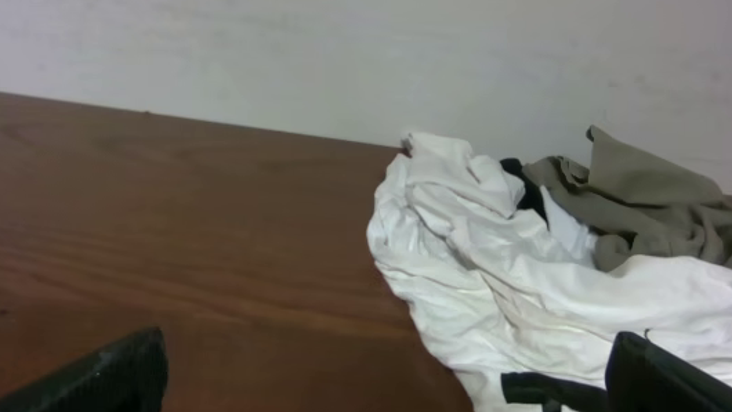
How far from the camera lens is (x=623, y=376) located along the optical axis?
88mm

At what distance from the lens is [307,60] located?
1.828 feet

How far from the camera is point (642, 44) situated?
519mm

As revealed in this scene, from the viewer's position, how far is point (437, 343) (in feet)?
1.016

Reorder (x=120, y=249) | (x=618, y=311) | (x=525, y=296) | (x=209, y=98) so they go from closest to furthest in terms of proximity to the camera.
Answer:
(x=618, y=311), (x=525, y=296), (x=120, y=249), (x=209, y=98)

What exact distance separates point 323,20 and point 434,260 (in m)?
0.330

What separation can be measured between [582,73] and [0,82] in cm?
76.0

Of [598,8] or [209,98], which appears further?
[209,98]

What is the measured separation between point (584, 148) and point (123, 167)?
0.561 metres

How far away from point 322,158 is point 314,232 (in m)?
0.159

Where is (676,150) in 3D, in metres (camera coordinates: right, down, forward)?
(0.418, -0.075, 0.580)

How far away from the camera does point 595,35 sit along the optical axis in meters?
0.518

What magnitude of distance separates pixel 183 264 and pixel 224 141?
0.241 metres

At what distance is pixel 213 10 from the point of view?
0.540 metres

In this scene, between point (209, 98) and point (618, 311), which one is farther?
point (209, 98)

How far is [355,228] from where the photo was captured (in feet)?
1.426

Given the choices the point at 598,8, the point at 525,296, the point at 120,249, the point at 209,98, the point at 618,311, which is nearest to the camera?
the point at 618,311

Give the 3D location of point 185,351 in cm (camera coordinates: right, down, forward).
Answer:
(-11.6, 9.4, 29.4)

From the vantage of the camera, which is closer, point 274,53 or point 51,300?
point 51,300

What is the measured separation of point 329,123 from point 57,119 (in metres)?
0.334

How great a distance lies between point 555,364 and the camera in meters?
0.277

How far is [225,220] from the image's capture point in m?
0.422

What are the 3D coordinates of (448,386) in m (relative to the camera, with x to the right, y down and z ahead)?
(0.054, 0.118, 0.292)
